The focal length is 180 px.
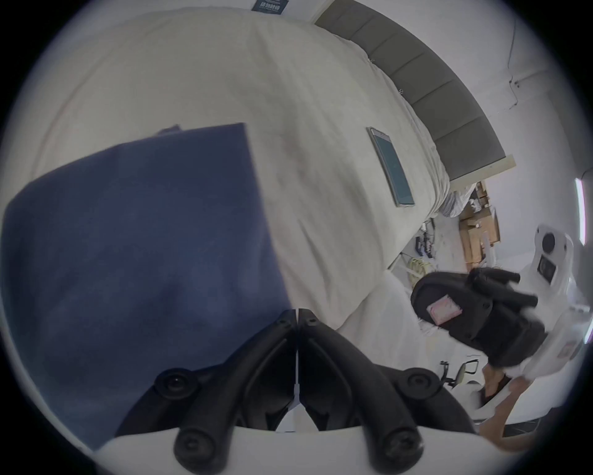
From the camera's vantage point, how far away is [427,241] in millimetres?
1421

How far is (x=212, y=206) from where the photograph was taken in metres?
0.118

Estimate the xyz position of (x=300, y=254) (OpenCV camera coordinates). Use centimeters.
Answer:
(0.3, 1.3, 14.5)

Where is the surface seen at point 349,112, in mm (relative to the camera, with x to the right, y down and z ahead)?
(92, -221, 250)

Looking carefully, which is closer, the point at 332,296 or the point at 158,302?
the point at 158,302

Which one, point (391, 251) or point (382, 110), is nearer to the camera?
point (391, 251)

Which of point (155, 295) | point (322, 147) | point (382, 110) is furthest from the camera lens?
point (382, 110)

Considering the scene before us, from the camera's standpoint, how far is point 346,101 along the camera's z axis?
0.258 metres

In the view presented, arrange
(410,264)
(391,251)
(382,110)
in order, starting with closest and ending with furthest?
1. (391,251)
2. (382,110)
3. (410,264)

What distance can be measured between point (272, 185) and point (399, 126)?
465 millimetres

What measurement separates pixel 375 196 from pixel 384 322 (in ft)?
0.595

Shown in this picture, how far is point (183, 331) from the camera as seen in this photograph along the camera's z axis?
0.093m

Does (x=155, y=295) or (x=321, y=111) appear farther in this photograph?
(x=321, y=111)

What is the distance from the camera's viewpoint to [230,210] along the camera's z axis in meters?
0.125

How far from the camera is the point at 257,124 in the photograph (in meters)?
0.149

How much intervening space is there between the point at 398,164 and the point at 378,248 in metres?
0.215

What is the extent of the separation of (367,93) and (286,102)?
0.321 m

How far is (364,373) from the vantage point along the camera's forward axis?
48 mm

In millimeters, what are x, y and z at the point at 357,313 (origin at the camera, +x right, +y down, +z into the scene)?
(78, 96, 204)

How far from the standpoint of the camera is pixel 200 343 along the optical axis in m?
0.097

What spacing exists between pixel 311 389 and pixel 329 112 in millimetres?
309

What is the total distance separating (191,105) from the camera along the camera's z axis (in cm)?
11.6

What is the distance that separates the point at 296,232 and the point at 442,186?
1.992 ft
